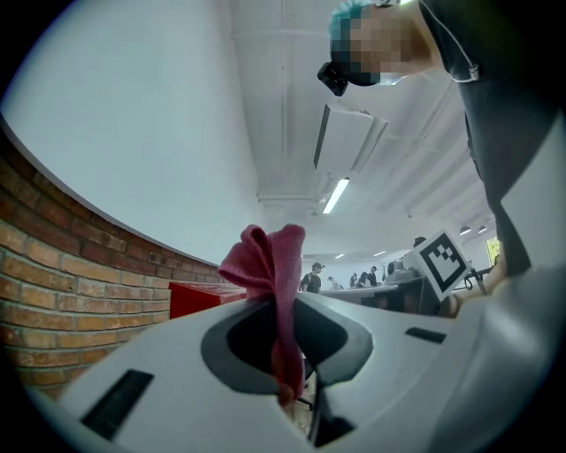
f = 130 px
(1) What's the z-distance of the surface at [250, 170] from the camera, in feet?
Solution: 5.8 feet, roughly.
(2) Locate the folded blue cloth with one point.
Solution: There isn't a folded blue cloth in this view.
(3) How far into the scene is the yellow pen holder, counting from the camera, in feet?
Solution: No yellow pen holder in view, so I can't say.
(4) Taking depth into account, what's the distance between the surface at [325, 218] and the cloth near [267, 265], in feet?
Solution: I get 12.3 feet.
